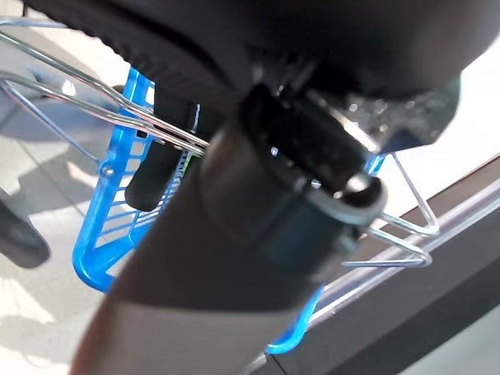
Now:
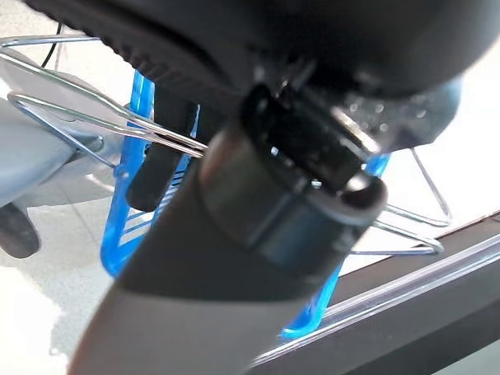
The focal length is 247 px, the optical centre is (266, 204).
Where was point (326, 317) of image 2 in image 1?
[356, 275]
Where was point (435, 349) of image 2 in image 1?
[476, 293]
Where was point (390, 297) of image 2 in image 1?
[422, 243]
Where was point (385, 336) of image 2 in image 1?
[422, 286]
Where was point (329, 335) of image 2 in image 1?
[363, 292]
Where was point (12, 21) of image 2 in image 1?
out of view
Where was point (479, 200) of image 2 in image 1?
[499, 130]
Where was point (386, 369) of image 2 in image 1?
[428, 321]
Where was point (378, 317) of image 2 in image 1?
[412, 266]
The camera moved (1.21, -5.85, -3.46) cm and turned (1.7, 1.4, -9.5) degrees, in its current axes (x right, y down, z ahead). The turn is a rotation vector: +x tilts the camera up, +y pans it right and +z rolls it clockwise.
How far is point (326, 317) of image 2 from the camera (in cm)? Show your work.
Same point in image 1: (356, 275)
Lens distortion: small
With the camera's turn undone = (356, 275) rotated by (-1.7, -1.4, 9.5) degrees = (337, 296)
Parallax in y = 296 - 317 = -21 px
Pixels from centre = 296 - 204 = 92 px
Depth = (focal length * move down - pixels from centre * move ahead) / parallax = (247 * (-5.85) - 92 * (-3.46)) / (-21) = (-1444.95 - (-318.32)) / (-21) = -1126.63 / (-21) = 53.6 cm
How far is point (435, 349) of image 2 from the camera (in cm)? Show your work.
Same point in image 1: (476, 293)
Lens distortion: small
With the camera's turn undone = (476, 293) rotated by (-1.7, -1.4, 9.5) degrees = (451, 332)
Parallax in y = 332 - 349 = -17 px
Pixels from centre = 332 - 204 = 128 px
Depth = (focal length * move down - pixels from centre * move ahead) / parallax = (247 * (-5.85) - 128 * (-3.46)) / (-17) = (-1444.95 - (-442.88)) / (-17) = -1002.07 / (-17) = 58.9 cm
